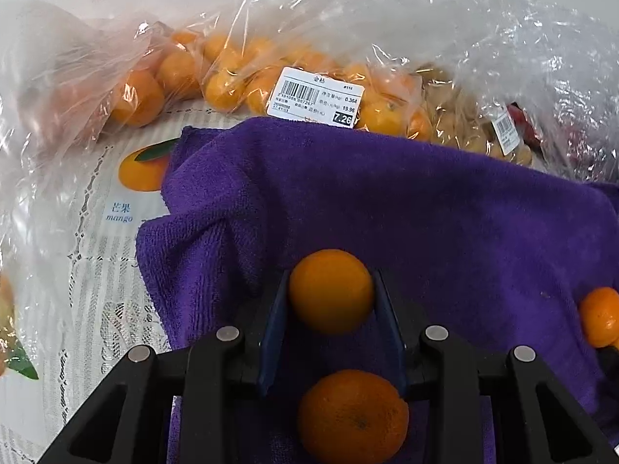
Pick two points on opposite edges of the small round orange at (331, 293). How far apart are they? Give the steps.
Actual span ≈ 3.3 cm
Edge pixels: (331, 249), (331, 334)
Span in pixels = 334 - 249 = 85 px
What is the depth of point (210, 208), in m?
0.106
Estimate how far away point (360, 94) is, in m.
0.186
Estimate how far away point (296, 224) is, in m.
0.150
